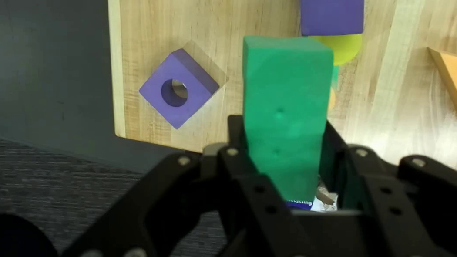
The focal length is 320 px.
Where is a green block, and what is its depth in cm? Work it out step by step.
Pixel: (287, 62)
Endpoints: (243, 117), (326, 119)
Size in pixels = √((326 - 243)² + (119 - 117)²) = 83 px
Actual size ≈ 3.8 cm
Depth = focal length × actual size / size in pixels = 320 × 3.8 / 83 = 14.7 cm
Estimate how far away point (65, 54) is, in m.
1.715
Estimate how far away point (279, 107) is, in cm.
14.5
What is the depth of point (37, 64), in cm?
179.0
